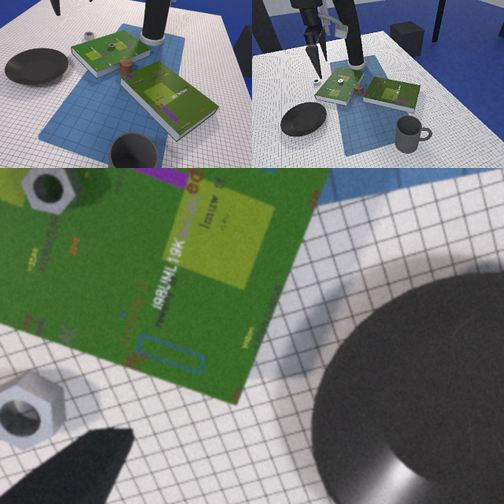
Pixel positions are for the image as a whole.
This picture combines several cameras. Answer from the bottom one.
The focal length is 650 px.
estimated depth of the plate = 0.338 m
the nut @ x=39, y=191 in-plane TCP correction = left 0.134 m, then up 0.019 m
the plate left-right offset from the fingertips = right 0.063 m
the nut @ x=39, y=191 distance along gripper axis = 0.153 m
